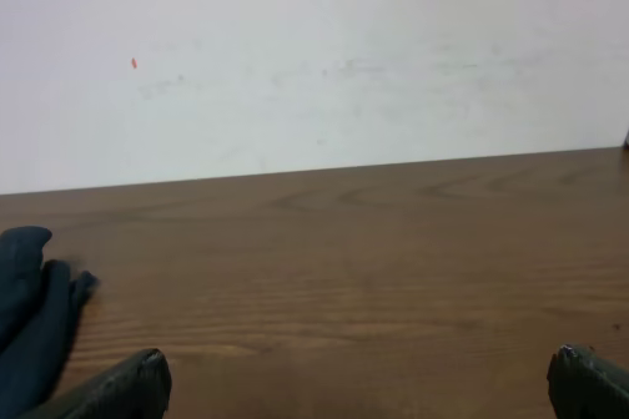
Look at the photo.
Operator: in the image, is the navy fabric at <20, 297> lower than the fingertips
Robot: No.
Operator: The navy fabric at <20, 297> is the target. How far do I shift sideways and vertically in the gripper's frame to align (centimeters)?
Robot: Shift 27.3 cm to the left and 12.3 cm down.
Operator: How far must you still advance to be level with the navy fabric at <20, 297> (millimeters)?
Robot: About 193 mm along the axis.
